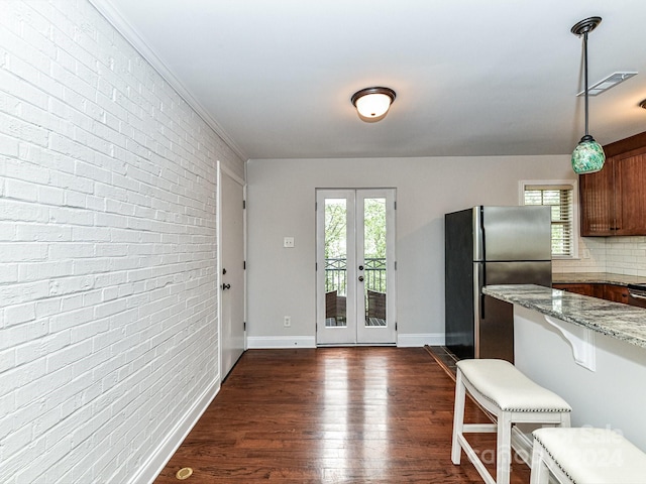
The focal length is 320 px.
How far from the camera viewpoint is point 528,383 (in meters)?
1.53

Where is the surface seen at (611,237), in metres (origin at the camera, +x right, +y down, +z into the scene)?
(3.48, -0.05, 3.88)

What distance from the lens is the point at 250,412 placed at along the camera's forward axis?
8.19 feet

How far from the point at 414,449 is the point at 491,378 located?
0.83 m

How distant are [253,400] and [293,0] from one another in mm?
2743

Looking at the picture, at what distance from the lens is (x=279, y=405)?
259 cm

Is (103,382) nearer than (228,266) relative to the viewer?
Yes

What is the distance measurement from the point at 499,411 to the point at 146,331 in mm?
1774

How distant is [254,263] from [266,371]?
1.32 metres

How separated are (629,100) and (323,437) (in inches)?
131

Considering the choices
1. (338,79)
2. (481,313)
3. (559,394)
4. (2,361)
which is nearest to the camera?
(2,361)

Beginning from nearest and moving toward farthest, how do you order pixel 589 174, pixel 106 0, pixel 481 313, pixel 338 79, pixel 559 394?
pixel 106 0, pixel 559 394, pixel 338 79, pixel 481 313, pixel 589 174

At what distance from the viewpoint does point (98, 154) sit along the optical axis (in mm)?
1383

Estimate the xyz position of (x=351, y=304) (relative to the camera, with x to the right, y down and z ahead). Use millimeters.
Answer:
(360, 776, 4016)

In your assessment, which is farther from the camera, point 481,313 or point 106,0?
point 481,313

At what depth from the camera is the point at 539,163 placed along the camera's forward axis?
3.95 meters

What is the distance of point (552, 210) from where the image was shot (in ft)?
13.2

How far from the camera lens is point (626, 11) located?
145 centimetres

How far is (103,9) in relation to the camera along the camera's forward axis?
1372 mm

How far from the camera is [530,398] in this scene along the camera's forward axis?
4.57ft

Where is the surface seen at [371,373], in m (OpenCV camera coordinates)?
(0.49, 1.31, 3.20)

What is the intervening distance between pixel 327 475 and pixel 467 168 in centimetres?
359

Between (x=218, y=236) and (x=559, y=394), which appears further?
(x=218, y=236)
